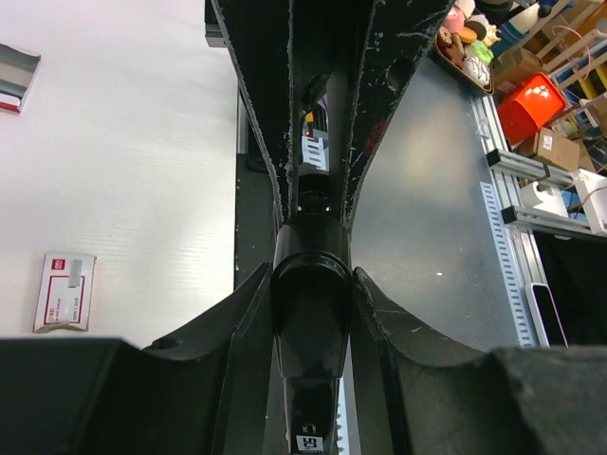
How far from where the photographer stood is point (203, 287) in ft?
1.288

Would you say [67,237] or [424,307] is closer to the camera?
[67,237]

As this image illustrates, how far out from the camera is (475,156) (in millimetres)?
738

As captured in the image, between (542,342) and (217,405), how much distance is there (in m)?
0.696

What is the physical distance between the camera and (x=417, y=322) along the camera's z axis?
89 millimetres

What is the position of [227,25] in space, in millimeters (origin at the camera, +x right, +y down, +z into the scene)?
(-20, -50, 90)

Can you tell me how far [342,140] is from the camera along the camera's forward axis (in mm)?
121

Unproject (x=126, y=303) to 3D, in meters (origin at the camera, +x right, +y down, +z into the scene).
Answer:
(-0.174, 0.072, 0.352)

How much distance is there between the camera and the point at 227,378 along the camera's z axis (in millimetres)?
67

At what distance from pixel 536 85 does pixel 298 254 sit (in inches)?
113.18

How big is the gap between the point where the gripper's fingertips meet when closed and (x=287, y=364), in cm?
3.5

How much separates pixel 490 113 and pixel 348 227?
0.841m

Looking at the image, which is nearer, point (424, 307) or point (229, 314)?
point (229, 314)

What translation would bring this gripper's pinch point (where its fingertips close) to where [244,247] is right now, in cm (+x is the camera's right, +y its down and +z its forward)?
(-7.5, 0.4, 28.1)

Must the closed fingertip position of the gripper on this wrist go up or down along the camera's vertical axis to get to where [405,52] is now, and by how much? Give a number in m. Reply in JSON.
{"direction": "up", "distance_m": 0.065}

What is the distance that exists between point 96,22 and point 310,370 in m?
0.502

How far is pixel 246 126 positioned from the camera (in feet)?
1.612

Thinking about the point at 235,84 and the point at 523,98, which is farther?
the point at 523,98

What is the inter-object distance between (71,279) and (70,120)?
0.570ft

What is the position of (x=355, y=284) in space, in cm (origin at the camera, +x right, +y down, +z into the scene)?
(1.5, 1.9, 12.2)

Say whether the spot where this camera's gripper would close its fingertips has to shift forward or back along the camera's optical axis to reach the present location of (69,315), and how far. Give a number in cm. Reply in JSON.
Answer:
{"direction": "forward", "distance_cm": 17.0}

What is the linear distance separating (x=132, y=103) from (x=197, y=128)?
0.253 ft

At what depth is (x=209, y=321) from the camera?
0.089m

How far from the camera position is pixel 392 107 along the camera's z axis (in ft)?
0.359

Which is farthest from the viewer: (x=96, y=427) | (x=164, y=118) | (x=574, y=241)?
(x=574, y=241)

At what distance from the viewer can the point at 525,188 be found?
782 millimetres

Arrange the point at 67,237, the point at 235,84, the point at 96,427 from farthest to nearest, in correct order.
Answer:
the point at 235,84 → the point at 67,237 → the point at 96,427
